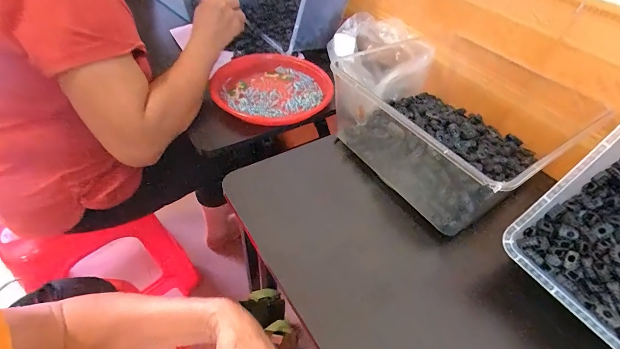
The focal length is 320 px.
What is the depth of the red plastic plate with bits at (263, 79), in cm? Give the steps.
Opposite edges: (209, 89), (334, 89)
True size ~ 26.3 cm
Size in the image = 334 - 209 = 125 px
Depth = focal length * true size / size in the image = 320 * 26.3 / 125 = 67.3 cm
